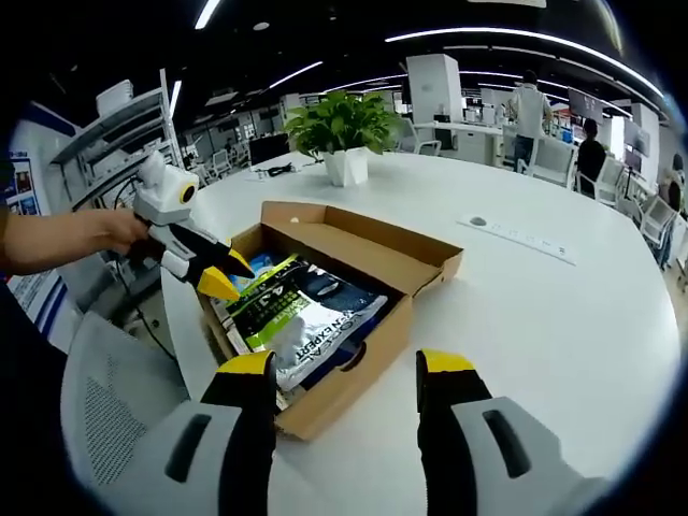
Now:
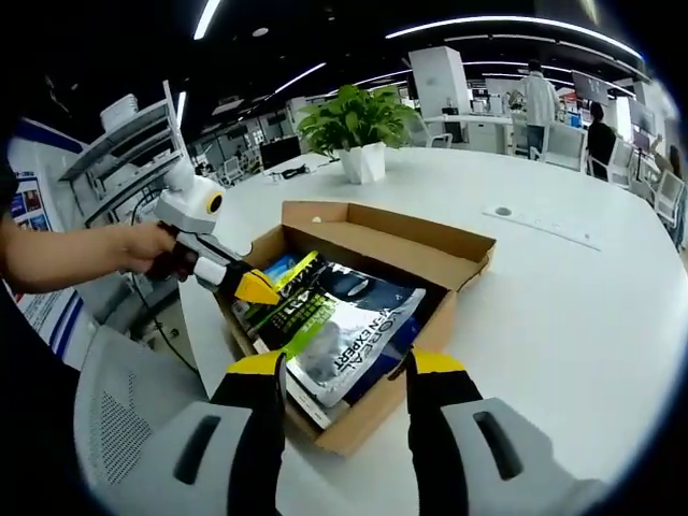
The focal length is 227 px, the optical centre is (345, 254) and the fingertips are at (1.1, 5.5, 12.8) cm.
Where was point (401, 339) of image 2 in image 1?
[357, 336]
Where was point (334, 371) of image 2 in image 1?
[295, 361]
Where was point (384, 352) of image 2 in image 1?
[341, 347]
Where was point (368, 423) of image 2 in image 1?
[326, 408]
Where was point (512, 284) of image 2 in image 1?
[478, 291]
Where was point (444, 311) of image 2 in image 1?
[398, 314]
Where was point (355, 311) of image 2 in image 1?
[322, 309]
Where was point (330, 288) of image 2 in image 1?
[303, 287]
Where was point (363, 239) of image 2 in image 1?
[335, 242]
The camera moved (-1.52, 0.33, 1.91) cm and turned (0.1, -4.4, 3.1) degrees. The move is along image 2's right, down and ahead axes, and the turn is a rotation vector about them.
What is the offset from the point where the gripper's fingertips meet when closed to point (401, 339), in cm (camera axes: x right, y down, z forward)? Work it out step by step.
In image 1: (357, 336)
Lens distortion: too large to triangulate
Estimated depth: about 15.9 cm
Right of the camera: about 4.2 cm
Down from the camera: about 6.4 cm
Offset = (right, down, depth) - fingertips = (4.2, 6.4, 15.9) - (1.1, 5.5, 12.8) = (3.1, 0.9, 3.1) cm
If I closed now, would that point be between the fingertips? no
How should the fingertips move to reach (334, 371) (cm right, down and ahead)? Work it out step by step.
In image 1: (295, 361)
Lens distortion: too large to triangulate
Estimated depth: about 14.8 cm
Right of the camera: about -0.7 cm
Down from the camera: about 8.4 cm
Offset = (right, down, depth) - fingertips = (-0.7, 8.4, 14.8) - (1.1, 5.5, 12.8) = (-1.8, 2.9, 2.0) cm
If I closed now, would that point be between the fingertips? no
